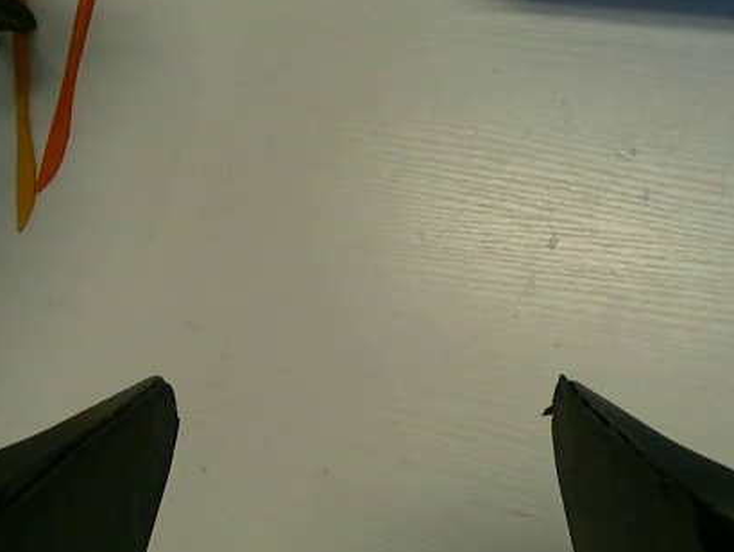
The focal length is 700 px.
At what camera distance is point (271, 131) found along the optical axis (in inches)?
15.48

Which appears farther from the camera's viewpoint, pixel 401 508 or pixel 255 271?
pixel 255 271

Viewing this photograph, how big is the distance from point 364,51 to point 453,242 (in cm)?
11.6

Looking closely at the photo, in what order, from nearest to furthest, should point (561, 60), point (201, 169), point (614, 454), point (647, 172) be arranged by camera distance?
point (614, 454) → point (647, 172) → point (561, 60) → point (201, 169)

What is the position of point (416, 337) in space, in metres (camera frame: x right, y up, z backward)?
(0.025, -0.031, -0.350)

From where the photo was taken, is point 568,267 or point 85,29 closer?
point 568,267

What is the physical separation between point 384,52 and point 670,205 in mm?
166

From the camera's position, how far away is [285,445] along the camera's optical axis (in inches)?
14.42

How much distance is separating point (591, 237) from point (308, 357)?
155 mm

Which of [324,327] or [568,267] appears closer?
[568,267]

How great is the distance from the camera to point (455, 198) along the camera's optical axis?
13.90 inches

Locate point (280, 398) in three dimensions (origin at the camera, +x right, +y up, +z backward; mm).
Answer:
(-46, -65, -371)

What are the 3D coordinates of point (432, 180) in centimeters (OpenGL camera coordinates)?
(3.3, 4.8, -35.8)

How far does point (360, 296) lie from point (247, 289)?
66 mm

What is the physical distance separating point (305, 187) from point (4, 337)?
0.217m

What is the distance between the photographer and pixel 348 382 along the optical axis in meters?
0.359

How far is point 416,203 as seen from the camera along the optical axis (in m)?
0.360

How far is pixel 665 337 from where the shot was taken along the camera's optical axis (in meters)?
0.311

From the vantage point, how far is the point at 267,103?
39.6 cm

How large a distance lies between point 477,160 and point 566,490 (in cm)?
23.9

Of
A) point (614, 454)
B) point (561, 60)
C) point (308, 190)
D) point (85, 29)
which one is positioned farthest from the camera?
point (85, 29)

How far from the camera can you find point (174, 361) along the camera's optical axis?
1.297 ft

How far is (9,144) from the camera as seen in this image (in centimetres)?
45.6
